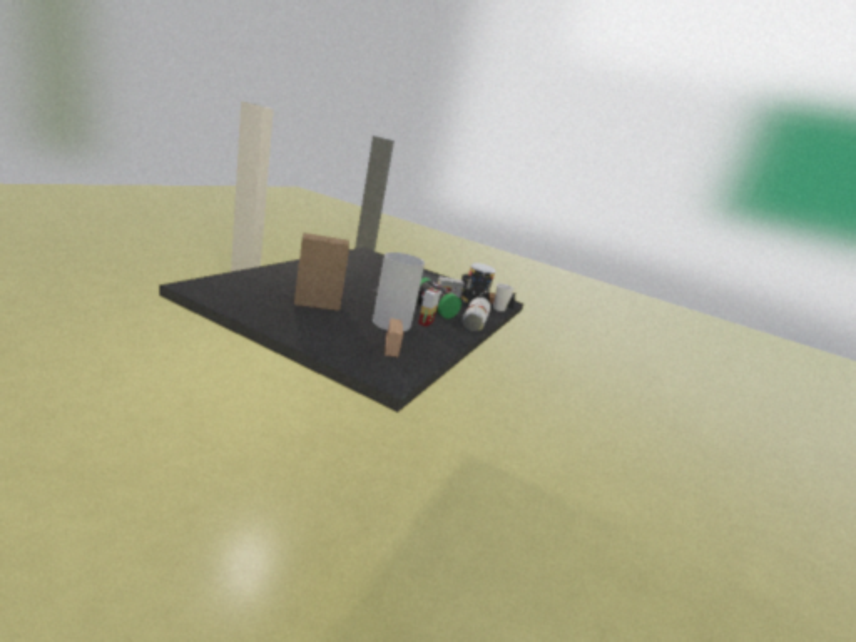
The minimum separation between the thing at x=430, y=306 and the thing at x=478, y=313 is 7.0 cm.
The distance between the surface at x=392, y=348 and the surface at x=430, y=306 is 20.7 cm.
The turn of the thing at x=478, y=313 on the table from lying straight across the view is 76 deg.
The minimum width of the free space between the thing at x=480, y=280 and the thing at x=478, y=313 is 7.1 cm.
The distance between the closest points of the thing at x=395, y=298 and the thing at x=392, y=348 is 5.5 cm.
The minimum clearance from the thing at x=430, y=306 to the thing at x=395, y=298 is 2.4 cm.
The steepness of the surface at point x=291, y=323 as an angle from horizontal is 0 deg.
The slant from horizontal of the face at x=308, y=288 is 90 deg.
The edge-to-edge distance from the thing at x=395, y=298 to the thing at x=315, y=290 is 8.2 cm.
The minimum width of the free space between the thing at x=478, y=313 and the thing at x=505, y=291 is 9.3 cm.
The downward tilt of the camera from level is 21 deg.
